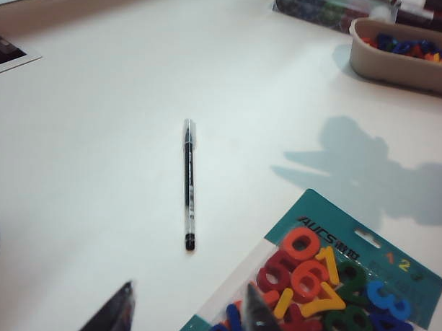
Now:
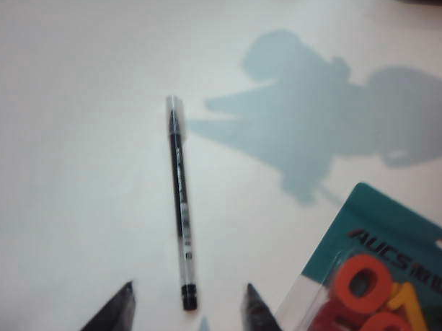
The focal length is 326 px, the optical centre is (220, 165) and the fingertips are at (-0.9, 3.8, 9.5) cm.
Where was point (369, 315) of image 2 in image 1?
[302, 261]
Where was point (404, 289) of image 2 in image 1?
[326, 250]
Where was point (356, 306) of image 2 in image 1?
[295, 254]
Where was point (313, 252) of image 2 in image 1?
[272, 226]
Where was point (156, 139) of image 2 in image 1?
[173, 146]
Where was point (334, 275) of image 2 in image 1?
[284, 237]
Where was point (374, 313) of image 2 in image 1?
[306, 260]
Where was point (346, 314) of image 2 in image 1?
[288, 258]
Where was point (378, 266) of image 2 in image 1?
[313, 235]
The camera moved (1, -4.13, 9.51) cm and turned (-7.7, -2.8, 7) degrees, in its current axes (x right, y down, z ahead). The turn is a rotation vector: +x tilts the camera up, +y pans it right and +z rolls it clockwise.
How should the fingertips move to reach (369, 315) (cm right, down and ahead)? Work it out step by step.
Same point in image 1: (302, 261)
Lens distortion: small
With the camera's turn undone = (302, 261) rotated by (7.7, 2.8, -7) degrees = (325, 205)
Shift in y = 205 - 315 = -110 px
Pixels from centre = 205 - 165 = 40 px
Depth = (focal length · move down - pixels from centre · move ahead) / shift = (326 · (-4.13) - 40 · 9.51) / (-110) = (-1346.38 - 380.4) / (-110) = -1726.78 / (-110) = 15.7 cm
Right of the camera = (x - centre x) · depth / focal length = (369 - 220) · 15.7 / 326 = 7.2 cm
Down from the camera = (y - centre y) · depth / focal length = (315 - 165) · 15.7 / 326 = 7.2 cm
Offset = (right, down, depth) - fingertips = (7.2, 7.2, 15.7) - (-0.9, 3.8, 9.5) = (8.1, 3.4, 6.2) cm
Would closing now pinch that exact spot? no
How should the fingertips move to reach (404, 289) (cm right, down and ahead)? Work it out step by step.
Same point in image 1: (326, 250)
Lens distortion: small
With the camera's turn undone = (326, 250) rotated by (7.7, 2.8, -7) degrees = (348, 191)
Shift in y = 191 - 289 = -98 px
Pixels from centre = 191 - 165 = 26 px
Depth = (focal length · move down - pixels from centre · move ahead) / shift = (326 · (-4.13) - 26 · 9.51) / (-98) = (-1346.38 - 247.26) / (-98) = -1593.64 / (-98) = 16.3 cm
Right of the camera = (x - centre x) · depth / focal length = (404 - 220) · 16.3 / 326 = 9.2 cm
Down from the camera = (y - centre y) · depth / focal length = (289 - 165) · 16.3 / 326 = 6.2 cm
Offset = (right, down, depth) - fingertips = (9.2, 6.2, 16.3) - (-0.9, 3.8, 9.5) = (10.1, 2.4, 6.8) cm
Would closing now pinch that exact spot? no
